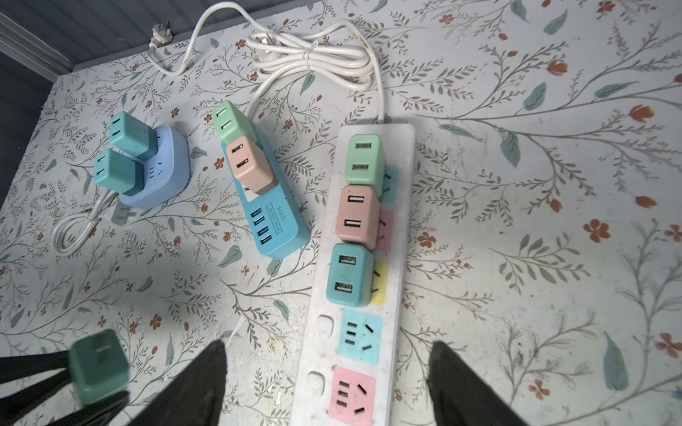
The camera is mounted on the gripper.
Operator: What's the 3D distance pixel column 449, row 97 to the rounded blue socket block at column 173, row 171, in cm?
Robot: 34.3 cm
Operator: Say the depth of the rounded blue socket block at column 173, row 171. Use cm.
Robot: 32.2 cm
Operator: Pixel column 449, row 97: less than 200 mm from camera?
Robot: no
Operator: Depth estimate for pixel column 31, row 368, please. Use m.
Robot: 0.165 m
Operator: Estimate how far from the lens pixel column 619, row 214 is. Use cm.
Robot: 21.5 cm
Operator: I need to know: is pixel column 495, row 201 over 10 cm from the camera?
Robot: yes
